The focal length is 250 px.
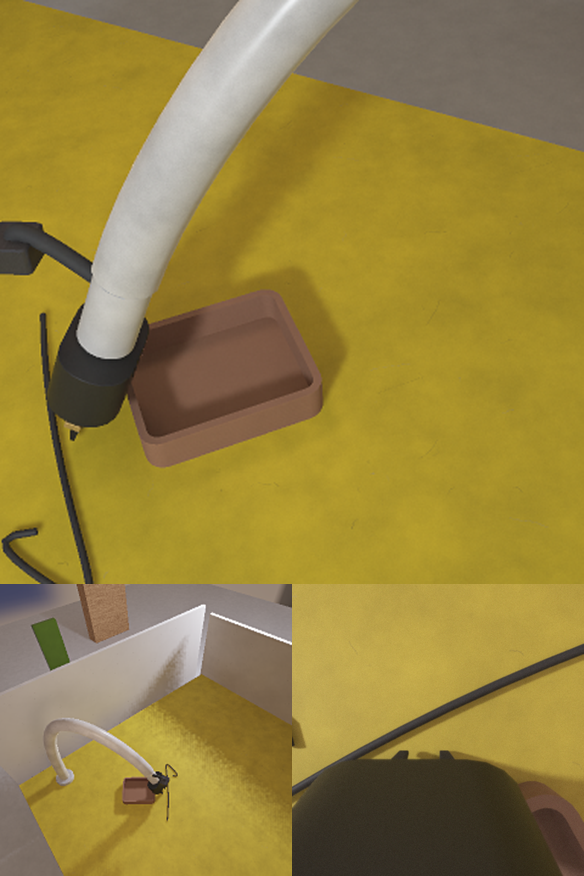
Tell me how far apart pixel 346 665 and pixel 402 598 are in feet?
0.200

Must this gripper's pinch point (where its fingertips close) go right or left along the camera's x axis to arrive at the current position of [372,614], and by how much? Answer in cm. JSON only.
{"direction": "left", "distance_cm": 3.7}

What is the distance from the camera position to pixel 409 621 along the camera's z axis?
17.0 centimetres

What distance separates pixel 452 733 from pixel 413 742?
1.08 inches

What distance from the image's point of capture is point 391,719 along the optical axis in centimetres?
17.2

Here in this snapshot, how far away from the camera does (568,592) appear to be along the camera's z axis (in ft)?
0.510

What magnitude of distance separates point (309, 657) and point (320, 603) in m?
0.040

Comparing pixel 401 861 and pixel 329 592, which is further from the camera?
pixel 329 592

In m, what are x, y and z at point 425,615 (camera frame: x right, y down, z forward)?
(-0.009, -0.078, 0.168)

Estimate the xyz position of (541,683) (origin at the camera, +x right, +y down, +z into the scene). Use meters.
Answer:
(0.066, -0.030, 0.158)

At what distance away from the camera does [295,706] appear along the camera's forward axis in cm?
18.2

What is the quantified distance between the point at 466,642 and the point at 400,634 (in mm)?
46

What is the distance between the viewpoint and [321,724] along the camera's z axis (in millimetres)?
179

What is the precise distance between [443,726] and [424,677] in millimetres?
36

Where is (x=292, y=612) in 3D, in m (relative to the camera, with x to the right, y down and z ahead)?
(-0.107, -0.087, 0.182)

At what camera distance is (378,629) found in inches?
6.81

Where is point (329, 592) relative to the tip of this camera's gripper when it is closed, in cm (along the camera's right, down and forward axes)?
(-6.9, -11.4, 1.3)

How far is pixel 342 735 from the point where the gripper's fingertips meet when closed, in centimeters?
6.2

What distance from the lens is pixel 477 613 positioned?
0.163 m

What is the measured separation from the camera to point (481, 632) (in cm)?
16.3

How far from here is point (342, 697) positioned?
17.7 cm

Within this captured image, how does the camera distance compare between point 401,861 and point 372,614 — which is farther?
point 372,614

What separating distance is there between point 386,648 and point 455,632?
4.9 centimetres
